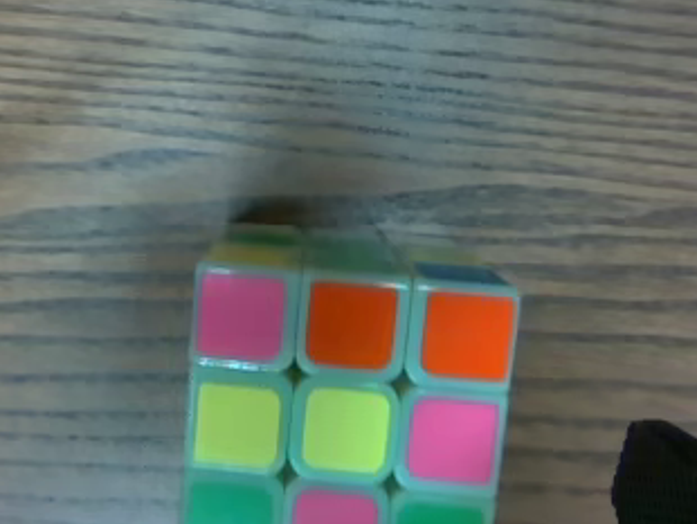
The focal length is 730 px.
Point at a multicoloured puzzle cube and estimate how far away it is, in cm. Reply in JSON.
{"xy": [351, 333], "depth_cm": 12.5}
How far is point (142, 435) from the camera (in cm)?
18.7
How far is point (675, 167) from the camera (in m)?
0.173
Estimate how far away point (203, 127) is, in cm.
17.9
